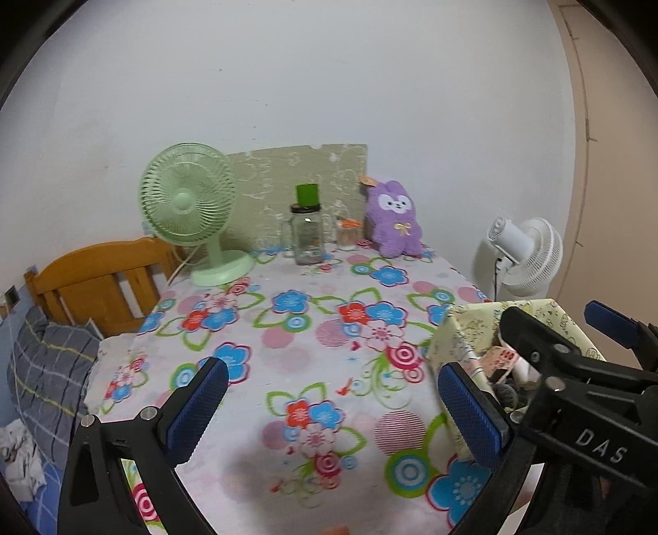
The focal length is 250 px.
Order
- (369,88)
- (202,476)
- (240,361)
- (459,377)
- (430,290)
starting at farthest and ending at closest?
(369,88) > (430,290) > (240,361) > (202,476) > (459,377)

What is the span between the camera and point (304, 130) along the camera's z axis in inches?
22.48

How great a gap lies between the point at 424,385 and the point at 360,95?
0.691m

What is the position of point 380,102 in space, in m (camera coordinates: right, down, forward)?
(0.134, -0.510, 0.554)

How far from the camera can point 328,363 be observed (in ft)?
1.112

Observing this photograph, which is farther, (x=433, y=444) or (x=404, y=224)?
(x=404, y=224)

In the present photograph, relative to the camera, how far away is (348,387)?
301mm

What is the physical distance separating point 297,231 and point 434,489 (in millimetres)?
544

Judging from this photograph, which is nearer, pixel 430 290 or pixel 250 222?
pixel 430 290

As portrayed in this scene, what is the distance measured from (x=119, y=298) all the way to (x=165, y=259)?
0.949ft

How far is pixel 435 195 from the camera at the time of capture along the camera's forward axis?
0.715 metres

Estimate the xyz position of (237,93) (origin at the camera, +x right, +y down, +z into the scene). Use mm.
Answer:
(-247, -506, 482)

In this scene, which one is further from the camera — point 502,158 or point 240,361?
point 502,158

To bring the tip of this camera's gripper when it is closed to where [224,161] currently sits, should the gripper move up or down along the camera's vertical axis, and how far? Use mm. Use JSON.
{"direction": "up", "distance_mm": 272}

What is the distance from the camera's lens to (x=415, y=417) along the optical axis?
0.831 ft

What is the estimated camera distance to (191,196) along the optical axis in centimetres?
39.7

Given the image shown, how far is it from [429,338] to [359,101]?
2.012 ft

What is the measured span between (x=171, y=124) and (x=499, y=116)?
1.038m

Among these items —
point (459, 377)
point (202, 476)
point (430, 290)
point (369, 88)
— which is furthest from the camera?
point (369, 88)

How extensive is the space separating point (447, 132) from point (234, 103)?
0.622m

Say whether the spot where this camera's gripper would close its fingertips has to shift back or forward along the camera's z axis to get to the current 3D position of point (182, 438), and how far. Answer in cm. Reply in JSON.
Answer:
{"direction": "back", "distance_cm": 6.6}

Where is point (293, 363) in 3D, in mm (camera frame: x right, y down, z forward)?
(-54, 106, 340)

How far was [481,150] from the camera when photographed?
64.9cm

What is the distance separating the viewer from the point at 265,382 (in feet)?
1.017

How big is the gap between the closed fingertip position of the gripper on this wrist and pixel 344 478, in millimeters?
167

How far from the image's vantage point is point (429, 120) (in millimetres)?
591

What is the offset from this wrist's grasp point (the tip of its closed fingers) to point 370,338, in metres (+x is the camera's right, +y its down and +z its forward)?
(0.059, 0.042, 0.248)
